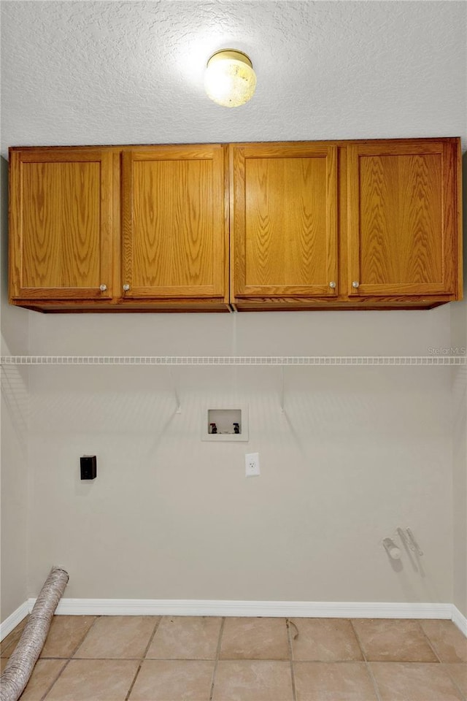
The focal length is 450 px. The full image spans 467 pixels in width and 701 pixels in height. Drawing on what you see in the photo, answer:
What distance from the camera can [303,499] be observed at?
2.49m

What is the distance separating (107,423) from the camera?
2557 millimetres

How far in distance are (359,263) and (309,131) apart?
0.64m

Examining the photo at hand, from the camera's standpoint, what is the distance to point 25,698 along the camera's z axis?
184 cm

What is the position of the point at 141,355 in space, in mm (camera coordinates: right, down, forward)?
(-519, 27, 2553)

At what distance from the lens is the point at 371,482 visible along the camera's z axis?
2.48m

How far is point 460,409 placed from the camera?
7.76 ft

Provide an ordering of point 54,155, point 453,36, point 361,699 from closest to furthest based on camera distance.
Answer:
point 453,36 → point 361,699 → point 54,155

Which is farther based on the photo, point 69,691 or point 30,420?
point 30,420

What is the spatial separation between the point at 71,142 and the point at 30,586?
7.74 feet

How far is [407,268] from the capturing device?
2.11m

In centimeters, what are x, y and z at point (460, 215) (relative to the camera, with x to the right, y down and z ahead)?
(105, -62, 210)

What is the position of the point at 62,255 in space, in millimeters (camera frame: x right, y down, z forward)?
(-824, -455, 2186)

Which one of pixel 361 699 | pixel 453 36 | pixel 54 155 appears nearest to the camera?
pixel 453 36

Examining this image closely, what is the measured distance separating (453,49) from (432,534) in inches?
88.4

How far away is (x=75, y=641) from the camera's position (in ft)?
7.31

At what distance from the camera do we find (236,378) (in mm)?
2531

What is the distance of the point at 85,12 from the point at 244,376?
5.63 feet

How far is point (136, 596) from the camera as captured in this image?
2.50 metres

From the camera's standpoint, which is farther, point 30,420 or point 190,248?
point 30,420

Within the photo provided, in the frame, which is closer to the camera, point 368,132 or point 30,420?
point 368,132

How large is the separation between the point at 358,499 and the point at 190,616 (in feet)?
3.64

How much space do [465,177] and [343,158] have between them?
2.15 feet
